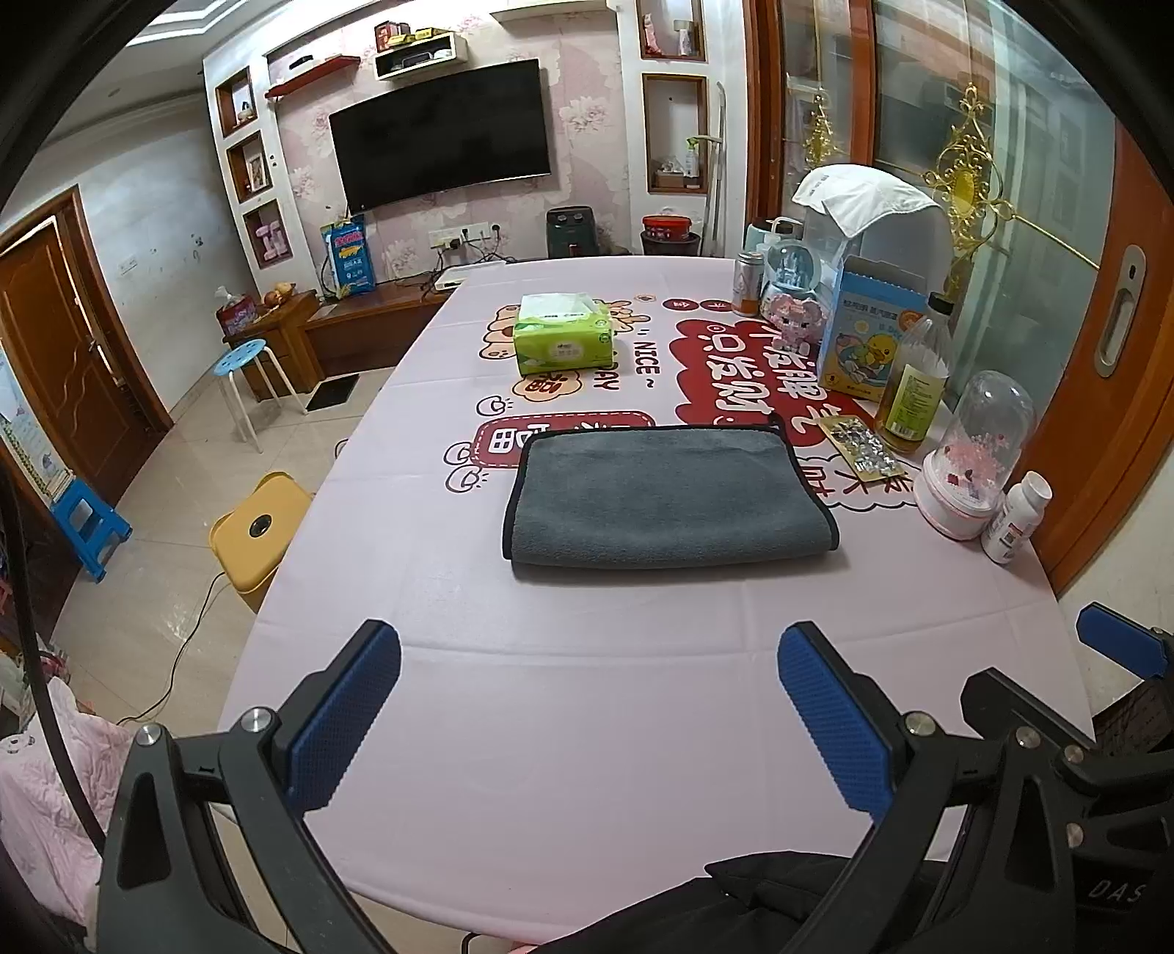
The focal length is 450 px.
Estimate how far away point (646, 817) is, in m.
0.246
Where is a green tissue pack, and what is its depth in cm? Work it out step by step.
Pixel: (563, 335)
Edges: (513, 337), (612, 327)
Size in pixels = √((612 − 513)² + (337 − 327)²) = 100 px
Actual size ≈ 13.3 cm
Depth = focal length × actual size / size in pixels = 450 × 13.3 / 100 = 59.9 cm
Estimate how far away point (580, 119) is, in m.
1.565
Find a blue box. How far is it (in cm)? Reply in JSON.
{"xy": [872, 330], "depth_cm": 46.7}
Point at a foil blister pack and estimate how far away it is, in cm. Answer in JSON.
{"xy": [863, 444], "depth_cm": 46.7}
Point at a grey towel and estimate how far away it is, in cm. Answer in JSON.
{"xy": [668, 495], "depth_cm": 42.7}
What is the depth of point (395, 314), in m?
1.965
